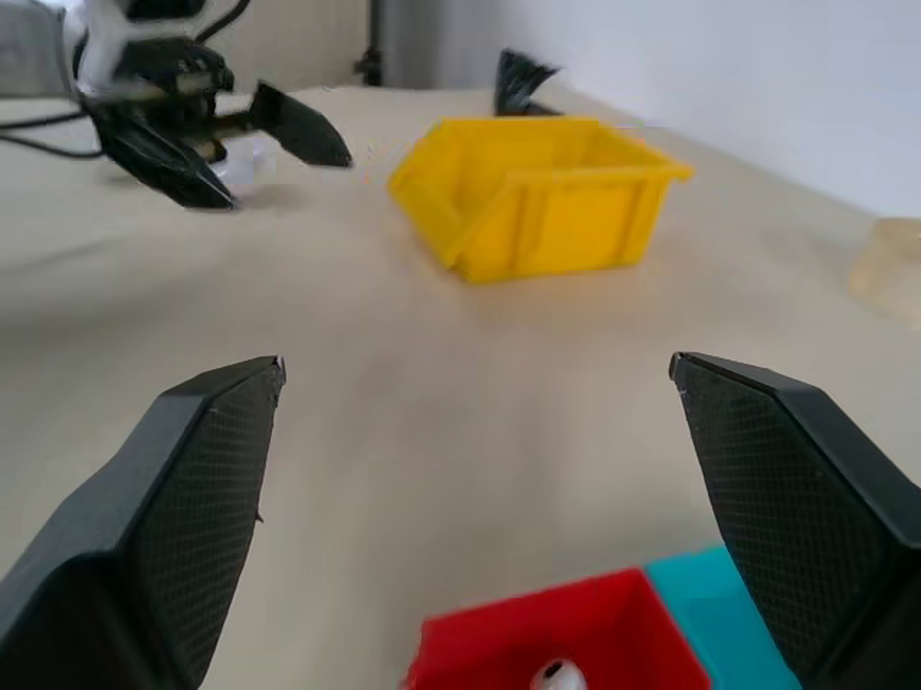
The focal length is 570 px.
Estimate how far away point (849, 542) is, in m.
0.060
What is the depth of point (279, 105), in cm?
32.6
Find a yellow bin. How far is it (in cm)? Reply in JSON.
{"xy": [513, 197], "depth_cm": 34.3}
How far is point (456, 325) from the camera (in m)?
0.345
